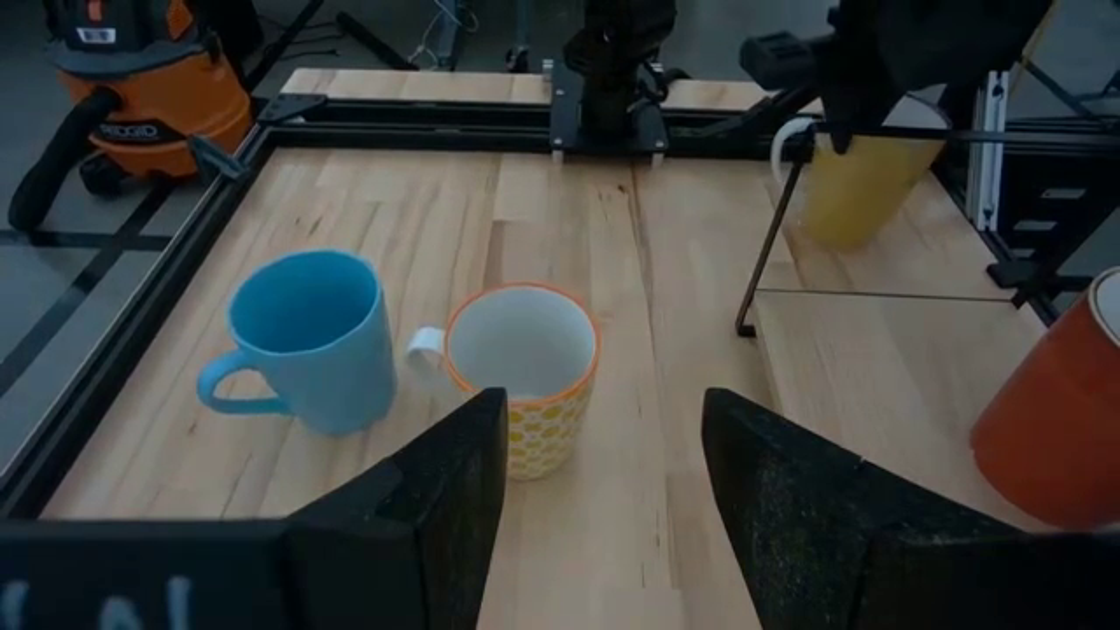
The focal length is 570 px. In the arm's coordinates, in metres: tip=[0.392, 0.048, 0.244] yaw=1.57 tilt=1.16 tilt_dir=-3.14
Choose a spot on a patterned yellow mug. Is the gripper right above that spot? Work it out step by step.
Patterned yellow mug: pixel (522, 378)
Going straight down, the gripper lands: below the image
Gap right in the image ≈ -0.036 m
Gap up in the image ≈ 0.157 m
Image right, in the arm's axes = (cos(yaw), sin(yaw)) = (cos(1.57), sin(1.57)) = (0.001, 1.000)
Image up, in the arm's axes = (-sin(yaw), cos(yaw)) = (-1.000, 0.001)
Move = gap right · image right + gap up · image up = -0.036 · (0.001, 1.000) + 0.157 · (-1.000, 0.001) = (-0.157, -0.036) m
Target = tip + move = (0.392, 0.048) + (-0.157, -0.036) = (0.235, 0.012) m
Length of the move = √((-0.157)² + (-0.036)²) = 0.161 m
Lined up (within 0.02 m)? 0.161 ≥ 0.02, so no
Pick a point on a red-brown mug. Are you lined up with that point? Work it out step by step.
Red-brown mug: pixel (1050, 420)
Going straight down, the gripper lands: below the image
Gap right in the image ≈ 0.245 m
Gap up in the image ≈ 0.112 m
Image right, in the arm's axes = (cos(yaw), sin(yaw)) = (cos(1.57), sin(1.57)) = (0.001, 1.000)
Image up, in the arm's axes = (-sin(yaw), cos(yaw)) = (-1.000, 0.001)
Move = gap right · image right + gap up · image up = 0.245 · (0.001, 1.000) + 0.112 · (-1.000, 0.001) = (-0.112, 0.245) m
Target = tip + move = (0.392, 0.048) + (-0.112, 0.245) = (0.280, 0.293) m
Length of the move = √((-0.112)² + 0.245²) = 0.269 m
Lined up (within 0.02 m)? 0.269 ≥ 0.02, so no
